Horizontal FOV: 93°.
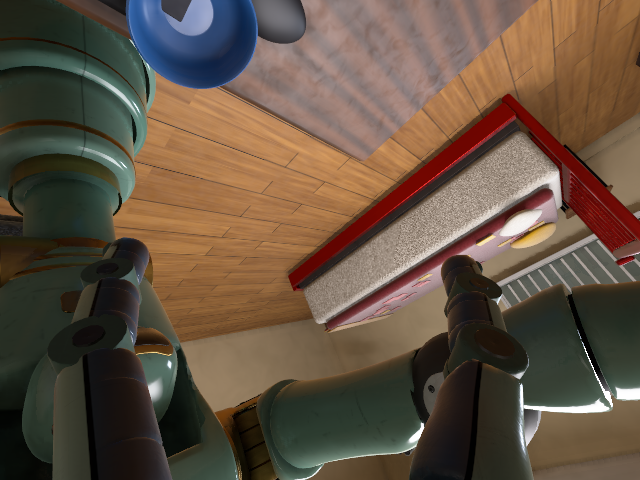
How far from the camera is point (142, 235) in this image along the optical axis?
1.753 metres

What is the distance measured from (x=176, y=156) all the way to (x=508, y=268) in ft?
13.523

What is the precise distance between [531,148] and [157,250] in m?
2.474

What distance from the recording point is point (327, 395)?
0.283 meters

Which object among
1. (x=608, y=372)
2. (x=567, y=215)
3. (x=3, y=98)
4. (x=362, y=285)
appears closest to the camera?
(x=608, y=372)

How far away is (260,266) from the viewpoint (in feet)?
9.066

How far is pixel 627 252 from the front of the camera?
2.006 m

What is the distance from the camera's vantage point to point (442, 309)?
443.7cm

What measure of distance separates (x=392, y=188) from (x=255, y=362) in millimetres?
3212

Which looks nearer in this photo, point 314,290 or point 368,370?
point 368,370

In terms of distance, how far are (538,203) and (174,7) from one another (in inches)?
86.34

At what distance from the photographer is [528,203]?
191.3 cm

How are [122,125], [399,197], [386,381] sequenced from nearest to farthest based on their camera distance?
1. [386,381]
2. [122,125]
3. [399,197]

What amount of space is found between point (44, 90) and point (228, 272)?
2301 millimetres

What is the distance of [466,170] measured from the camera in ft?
7.058

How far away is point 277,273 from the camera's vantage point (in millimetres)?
3071

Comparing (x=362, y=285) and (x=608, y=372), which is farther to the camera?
(x=362, y=285)

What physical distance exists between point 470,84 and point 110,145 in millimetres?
1952

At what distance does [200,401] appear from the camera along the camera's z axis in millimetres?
311

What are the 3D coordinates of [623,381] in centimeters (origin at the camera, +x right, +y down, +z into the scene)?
(15.8, 7.4, 15.7)

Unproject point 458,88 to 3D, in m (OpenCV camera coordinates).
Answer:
(0.808, -0.884, 1.757)

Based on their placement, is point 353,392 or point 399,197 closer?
point 353,392

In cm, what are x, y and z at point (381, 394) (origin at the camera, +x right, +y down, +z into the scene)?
(4.9, 12.3, 24.0)
